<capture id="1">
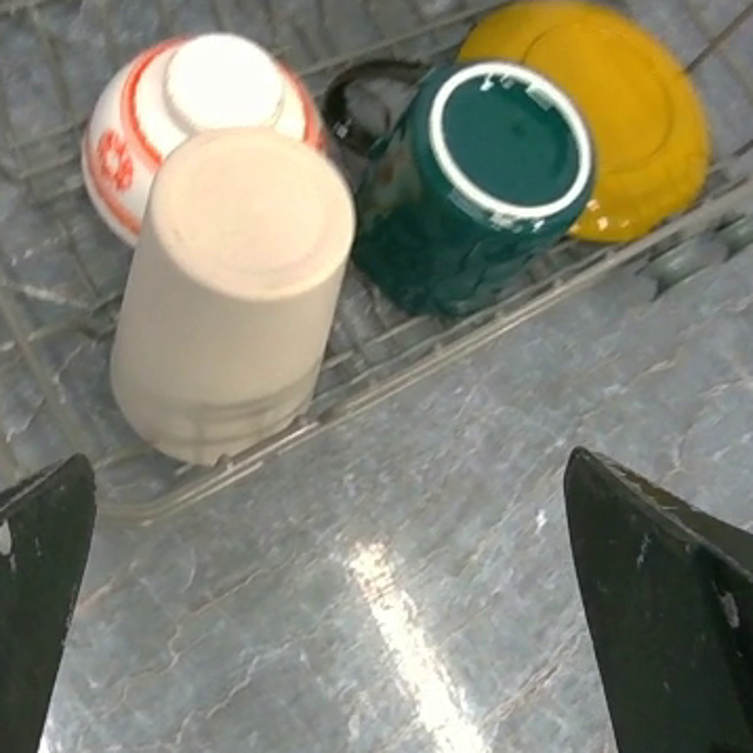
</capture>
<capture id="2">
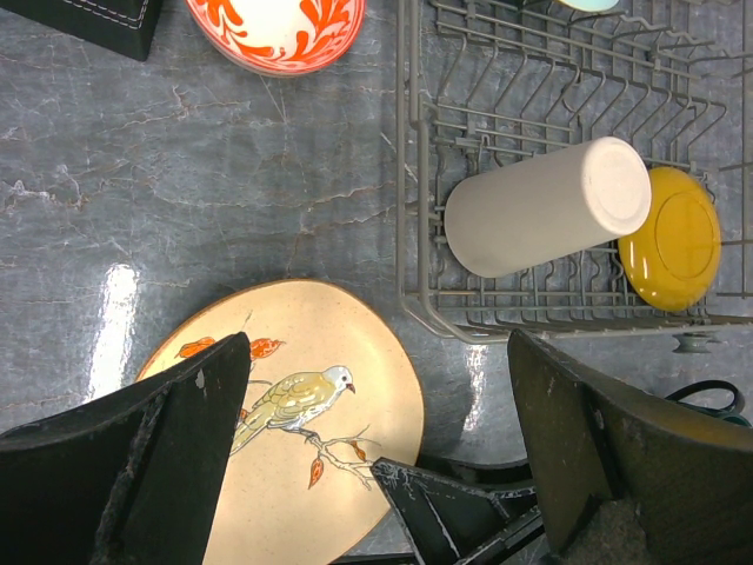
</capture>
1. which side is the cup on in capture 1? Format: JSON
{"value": "left"}
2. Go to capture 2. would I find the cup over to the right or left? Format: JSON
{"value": "right"}
